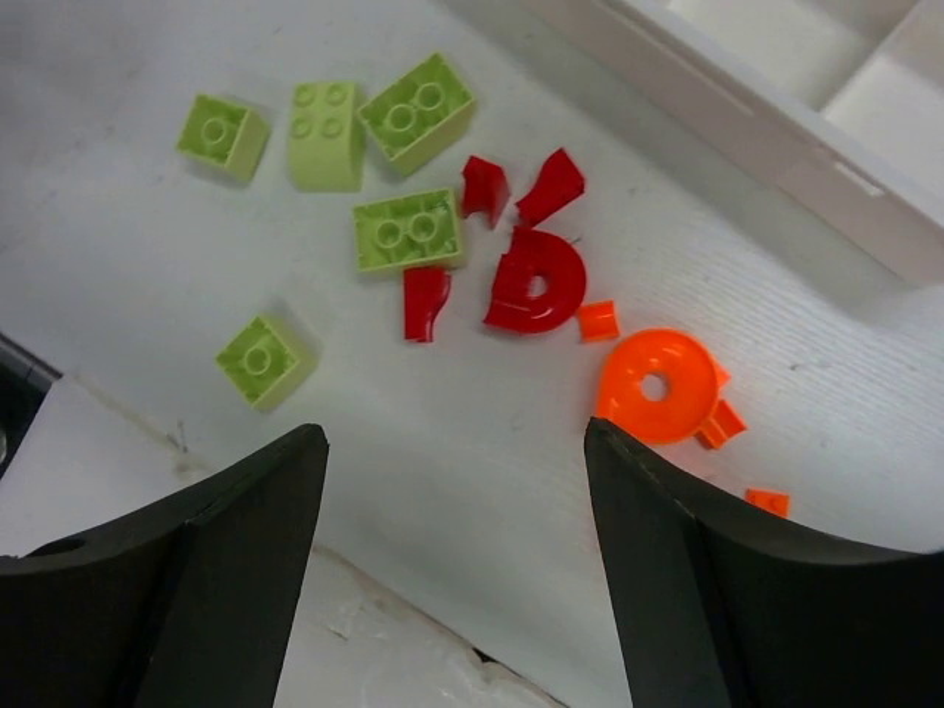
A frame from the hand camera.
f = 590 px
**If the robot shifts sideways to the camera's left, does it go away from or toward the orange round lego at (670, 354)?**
away from

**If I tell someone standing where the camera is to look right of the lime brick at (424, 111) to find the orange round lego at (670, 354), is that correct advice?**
yes

